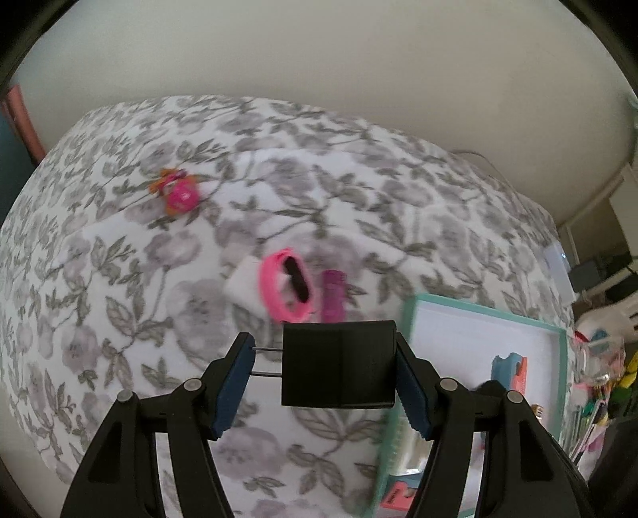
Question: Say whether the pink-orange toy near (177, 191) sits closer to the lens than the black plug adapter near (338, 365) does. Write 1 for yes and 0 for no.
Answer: 0

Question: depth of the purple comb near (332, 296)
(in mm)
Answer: 218

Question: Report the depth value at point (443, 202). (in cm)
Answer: 29.7

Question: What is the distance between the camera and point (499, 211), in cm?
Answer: 31.6

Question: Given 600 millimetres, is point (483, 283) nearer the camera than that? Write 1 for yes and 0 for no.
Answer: 1

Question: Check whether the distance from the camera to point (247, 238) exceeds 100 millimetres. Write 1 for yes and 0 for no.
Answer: 1

